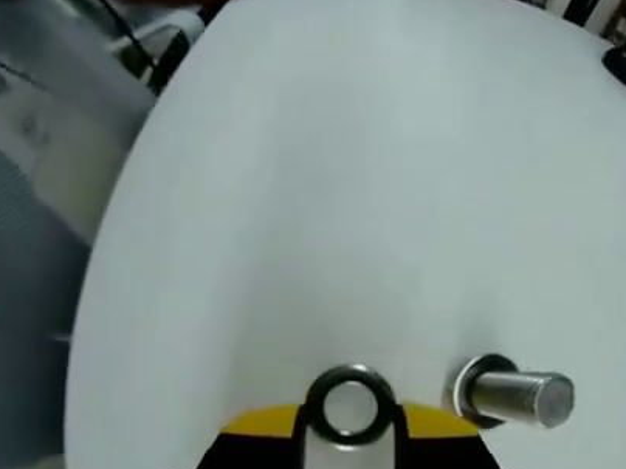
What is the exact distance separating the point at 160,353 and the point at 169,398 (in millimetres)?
23

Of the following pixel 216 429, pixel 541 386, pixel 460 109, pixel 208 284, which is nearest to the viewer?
pixel 541 386

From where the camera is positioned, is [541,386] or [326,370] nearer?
[541,386]

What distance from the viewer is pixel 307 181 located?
17.4cm

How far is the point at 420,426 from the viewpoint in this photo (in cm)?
8.0

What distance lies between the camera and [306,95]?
0.654 feet

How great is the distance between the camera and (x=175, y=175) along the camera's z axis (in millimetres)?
185

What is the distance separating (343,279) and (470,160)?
102 millimetres

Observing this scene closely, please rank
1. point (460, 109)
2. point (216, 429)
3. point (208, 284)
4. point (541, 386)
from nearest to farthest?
point (541, 386) < point (216, 429) < point (208, 284) < point (460, 109)

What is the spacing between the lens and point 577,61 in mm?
212

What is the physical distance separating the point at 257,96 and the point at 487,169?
0.494 ft

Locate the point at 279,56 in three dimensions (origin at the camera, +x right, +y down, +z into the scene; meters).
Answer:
(-0.027, -0.133, 0.219)

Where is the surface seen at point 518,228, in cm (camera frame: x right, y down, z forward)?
(11.1, -0.5, 15.3)

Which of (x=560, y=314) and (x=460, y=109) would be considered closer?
(x=560, y=314)

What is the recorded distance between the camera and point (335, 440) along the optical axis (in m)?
0.115

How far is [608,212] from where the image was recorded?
5.97 inches

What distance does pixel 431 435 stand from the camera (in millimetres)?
74

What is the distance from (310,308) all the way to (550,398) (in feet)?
0.352

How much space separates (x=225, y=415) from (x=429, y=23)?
316mm

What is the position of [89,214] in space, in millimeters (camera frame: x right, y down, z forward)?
(-167, -18, 203)

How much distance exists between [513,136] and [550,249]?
7.8 cm

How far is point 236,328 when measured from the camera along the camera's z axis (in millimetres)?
148

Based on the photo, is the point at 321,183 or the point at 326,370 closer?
the point at 326,370
